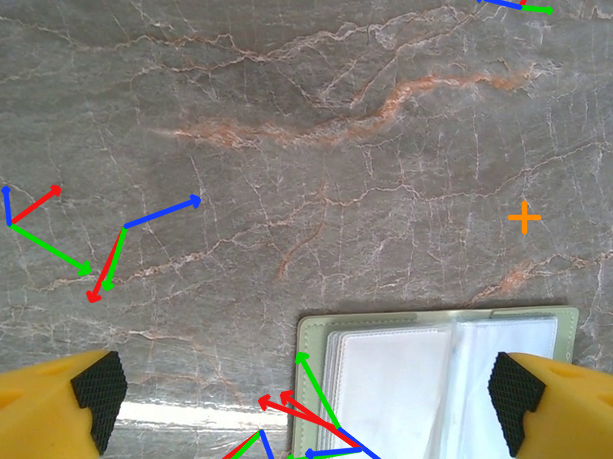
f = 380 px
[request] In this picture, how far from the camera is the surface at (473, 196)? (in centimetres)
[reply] Close to 18.2 cm.
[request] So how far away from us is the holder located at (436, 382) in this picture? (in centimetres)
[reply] 17.7 cm from the camera.
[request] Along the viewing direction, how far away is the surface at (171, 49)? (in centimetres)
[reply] About 13.8 cm.
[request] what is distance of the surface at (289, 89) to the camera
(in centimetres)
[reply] Around 15.1 cm.
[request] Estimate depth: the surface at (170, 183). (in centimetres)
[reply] I'd estimate 14.4 cm.
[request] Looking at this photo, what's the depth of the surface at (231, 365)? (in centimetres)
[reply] Estimated at 16.1 cm.
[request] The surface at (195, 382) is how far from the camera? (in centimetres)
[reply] 15.7 cm or so.
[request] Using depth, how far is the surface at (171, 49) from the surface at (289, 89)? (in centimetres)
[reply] 4.6 cm
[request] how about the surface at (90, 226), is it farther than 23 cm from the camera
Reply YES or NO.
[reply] NO
